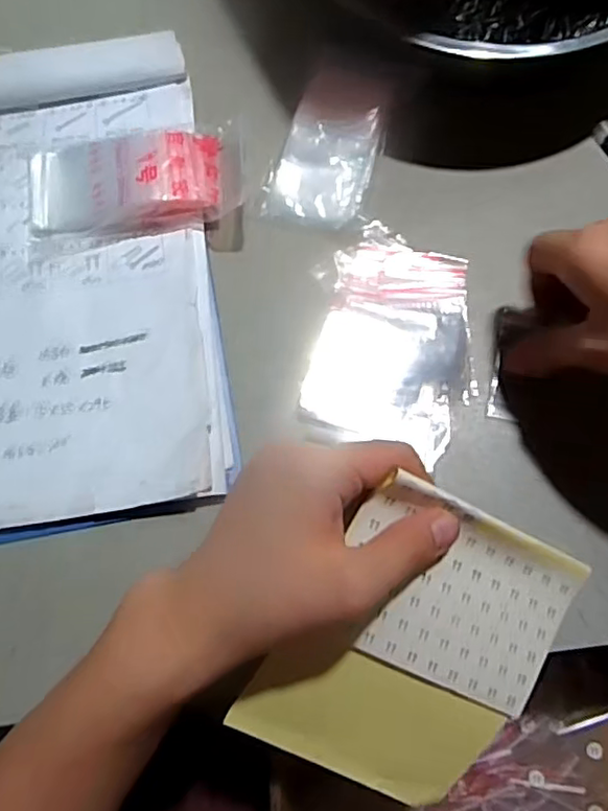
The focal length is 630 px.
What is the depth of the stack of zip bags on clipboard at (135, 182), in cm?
38.5
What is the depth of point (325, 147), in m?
0.384
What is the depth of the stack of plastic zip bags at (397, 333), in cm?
36.3
